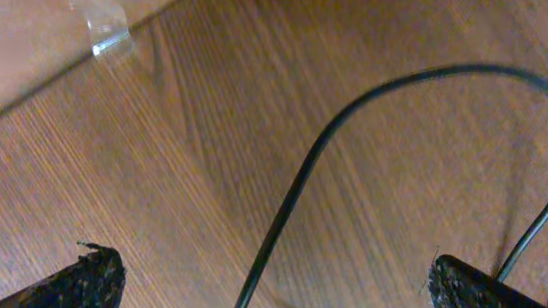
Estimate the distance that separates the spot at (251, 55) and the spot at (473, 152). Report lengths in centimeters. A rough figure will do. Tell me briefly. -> ~12 cm
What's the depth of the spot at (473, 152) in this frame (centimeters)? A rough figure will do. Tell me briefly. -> It's roughly 16 cm from the lens.
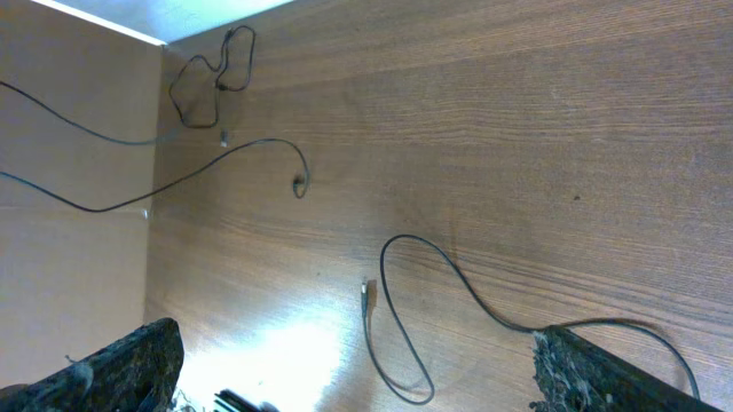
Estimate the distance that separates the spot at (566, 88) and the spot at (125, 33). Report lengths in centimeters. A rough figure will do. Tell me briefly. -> ~92 cm
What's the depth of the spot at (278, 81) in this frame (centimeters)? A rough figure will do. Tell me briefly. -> It's roughly 66 cm from the lens.
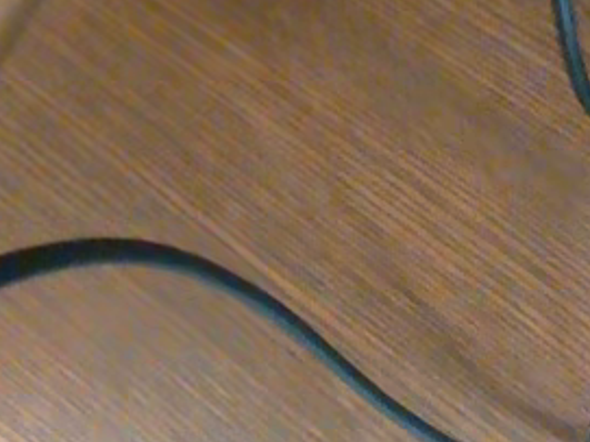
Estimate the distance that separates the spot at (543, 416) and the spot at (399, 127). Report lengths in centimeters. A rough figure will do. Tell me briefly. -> ~8 cm
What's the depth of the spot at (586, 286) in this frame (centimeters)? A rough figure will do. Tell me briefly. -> It's roughly 18 cm from the lens.
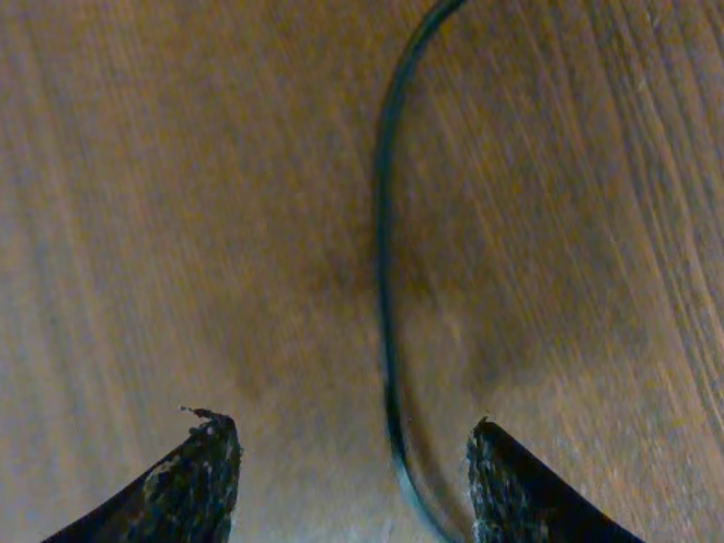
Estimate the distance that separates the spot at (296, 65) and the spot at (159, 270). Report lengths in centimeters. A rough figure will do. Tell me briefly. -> ~5 cm
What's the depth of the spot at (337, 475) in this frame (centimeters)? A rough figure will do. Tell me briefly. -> It's roughly 11 cm from the lens.
